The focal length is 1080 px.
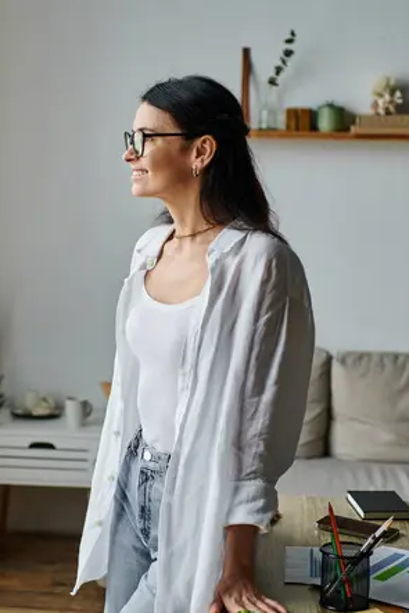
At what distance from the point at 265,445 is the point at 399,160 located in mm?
2578

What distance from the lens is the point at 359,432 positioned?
373 cm

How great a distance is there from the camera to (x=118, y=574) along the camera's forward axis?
178cm

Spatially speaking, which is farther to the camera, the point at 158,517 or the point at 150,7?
the point at 150,7

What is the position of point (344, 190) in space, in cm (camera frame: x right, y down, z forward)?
(52, -43, 401)

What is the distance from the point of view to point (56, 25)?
13.2 feet

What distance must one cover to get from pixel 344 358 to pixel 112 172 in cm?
110

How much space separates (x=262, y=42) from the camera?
13.0ft

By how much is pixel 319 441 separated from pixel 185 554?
7.19 ft

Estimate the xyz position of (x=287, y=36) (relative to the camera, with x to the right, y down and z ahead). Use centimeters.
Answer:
(31, -99, 395)

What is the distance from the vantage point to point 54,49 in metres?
4.02

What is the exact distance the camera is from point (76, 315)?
13.5ft

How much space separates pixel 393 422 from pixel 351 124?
1.09 m

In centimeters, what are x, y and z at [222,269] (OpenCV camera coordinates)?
(3, -6, 167)

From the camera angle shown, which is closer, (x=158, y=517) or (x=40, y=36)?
(x=158, y=517)

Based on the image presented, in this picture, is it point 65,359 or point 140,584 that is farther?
point 65,359

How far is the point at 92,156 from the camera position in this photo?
4042 mm

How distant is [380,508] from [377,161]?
6.84 ft

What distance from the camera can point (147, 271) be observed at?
75.2 inches

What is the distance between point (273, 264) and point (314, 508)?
0.74m

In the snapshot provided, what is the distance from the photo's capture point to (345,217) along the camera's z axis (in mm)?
4020
